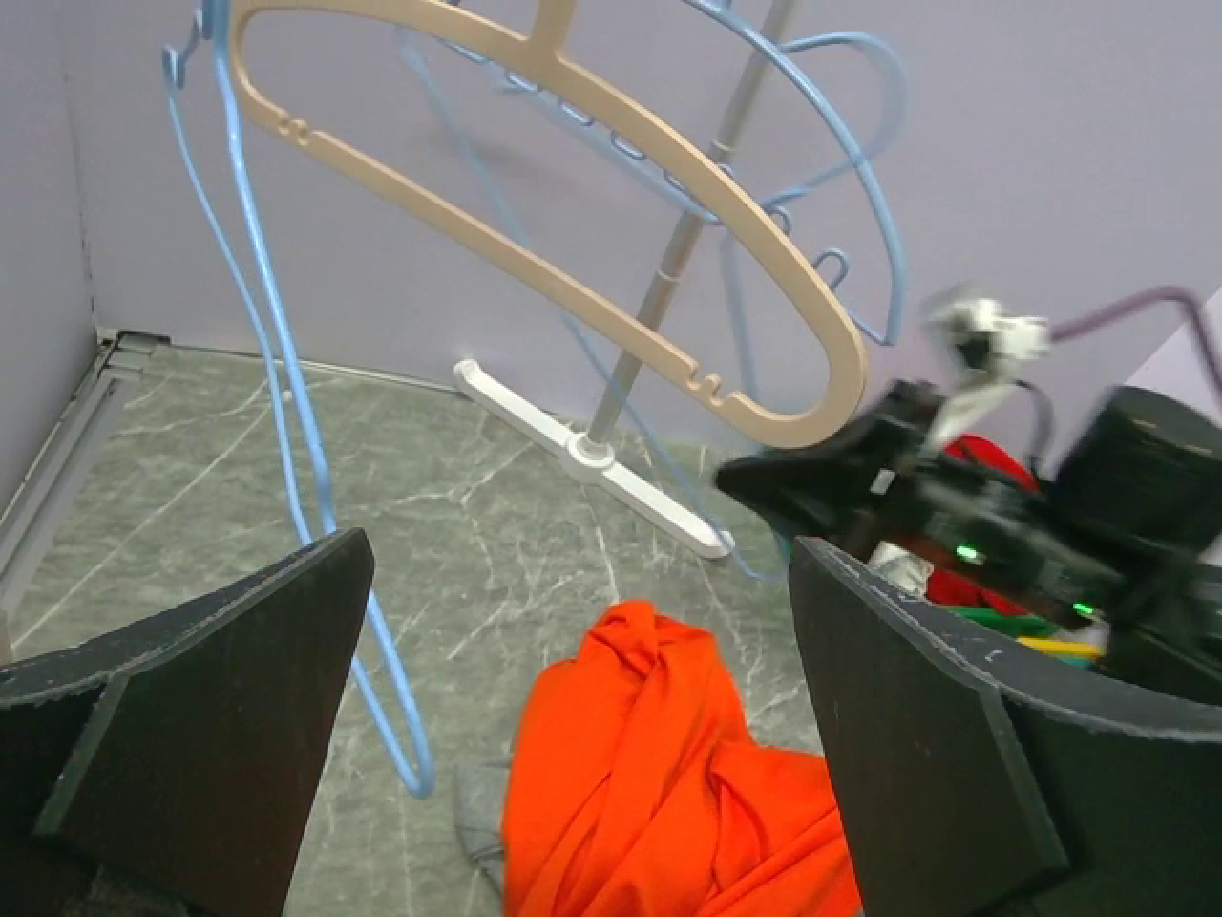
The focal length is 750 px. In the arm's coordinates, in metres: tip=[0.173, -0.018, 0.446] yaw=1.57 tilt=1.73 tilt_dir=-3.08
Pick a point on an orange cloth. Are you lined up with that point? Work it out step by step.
Orange cloth: at (646, 807)
Going straight down, the gripper lands: below the picture
Gap right in the picture ~ 0.165 m
Gap up in the picture ~ 0.128 m
Picture right, in the arm's axes = (cos(yaw), sin(yaw)) = (cos(1.57), sin(1.57)) = (0.001, 1.000)
Picture up, in the arm's axes = (-sin(yaw), cos(yaw)) = (-1.000, 0.001)
Move = gap right * picture right + gap up * picture up = 0.165 * (0.001, 1.000) + 0.128 * (-1.000, 0.001) = (-0.128, 0.165) m
New position = tip + move = (0.173, -0.018) + (-0.128, 0.165) = (0.045, 0.147) m
Length of the move = sqrt((-0.128)**2 + 0.165**2) = 0.209 m
Lined up (within 0.02 m)? 0.209 >= 0.02, so no
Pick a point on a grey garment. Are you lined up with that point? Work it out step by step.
Grey garment: at (482, 784)
Going straight down, the gripper lands: below the picture
Gap right in the picture ~ 0.063 m
Gap up in the picture ~ 0.150 m
Picture right, in the arm's axes = (cos(yaw), sin(yaw)) = (cos(1.57), sin(1.57)) = (0.001, 1.000)
Picture up, in the arm's axes = (-sin(yaw), cos(yaw)) = (-1.000, 0.001)
Move = gap right * picture right + gap up * picture up = 0.063 * (0.001, 1.000) + 0.150 * (-1.000, 0.001) = (-0.150, 0.063) m
New position = tip + move = (0.173, -0.018) + (-0.150, 0.063) = (0.023, 0.045) m
Length of the move = sqrt((-0.150)**2 + 0.063**2) = 0.163 m
Lined up (within 0.02 m)? 0.163 >= 0.02, so no
